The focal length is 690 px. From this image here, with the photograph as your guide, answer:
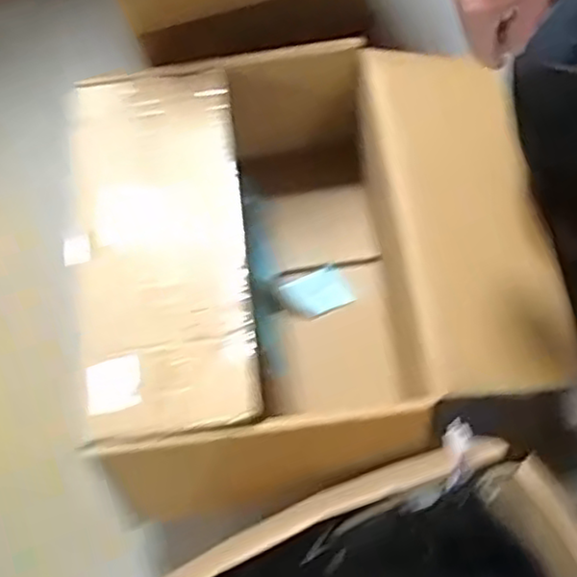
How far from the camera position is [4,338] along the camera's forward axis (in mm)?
1163

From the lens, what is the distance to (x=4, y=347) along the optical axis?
1.166 metres

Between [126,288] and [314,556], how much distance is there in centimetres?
42.6

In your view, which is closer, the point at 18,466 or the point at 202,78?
the point at 202,78

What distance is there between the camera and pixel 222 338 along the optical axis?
0.855 metres

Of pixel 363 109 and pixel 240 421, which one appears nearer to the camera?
pixel 240 421

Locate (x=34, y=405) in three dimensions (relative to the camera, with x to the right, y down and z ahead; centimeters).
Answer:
(-42.9, 19.6, 117.7)

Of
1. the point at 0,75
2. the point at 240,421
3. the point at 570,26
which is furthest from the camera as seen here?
the point at 0,75

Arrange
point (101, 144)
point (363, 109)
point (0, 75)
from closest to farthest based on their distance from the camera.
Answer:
point (101, 144) → point (363, 109) → point (0, 75)

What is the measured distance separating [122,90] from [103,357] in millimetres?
387

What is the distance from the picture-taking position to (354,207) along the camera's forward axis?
47.53 inches

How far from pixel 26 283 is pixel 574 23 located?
897mm

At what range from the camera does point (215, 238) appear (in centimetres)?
92.0

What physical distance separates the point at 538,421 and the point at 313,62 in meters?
0.625

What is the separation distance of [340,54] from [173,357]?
1.678ft

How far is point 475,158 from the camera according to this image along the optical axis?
97.2 centimetres

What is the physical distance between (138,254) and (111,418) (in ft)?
0.703

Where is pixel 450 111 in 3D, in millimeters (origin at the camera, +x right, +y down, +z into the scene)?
(229, -252, 978)

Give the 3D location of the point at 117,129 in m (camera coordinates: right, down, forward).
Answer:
(-0.237, -0.221, 0.958)

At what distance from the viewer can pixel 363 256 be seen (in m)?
1.180

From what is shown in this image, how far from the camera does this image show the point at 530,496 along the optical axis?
3.484 ft

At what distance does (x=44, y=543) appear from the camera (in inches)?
44.89

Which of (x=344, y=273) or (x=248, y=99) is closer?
(x=248, y=99)
